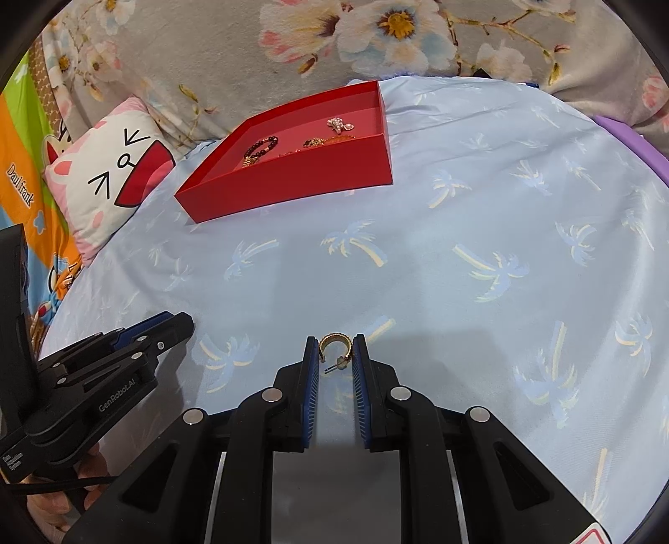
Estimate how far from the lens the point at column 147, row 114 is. 45.2 cm.
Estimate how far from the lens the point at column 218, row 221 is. 26.6 cm.
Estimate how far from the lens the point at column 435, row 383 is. 10.7 cm.
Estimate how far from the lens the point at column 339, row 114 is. 36.6 cm.
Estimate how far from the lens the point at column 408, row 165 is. 22.9 cm.
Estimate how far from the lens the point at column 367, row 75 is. 39.8 cm.
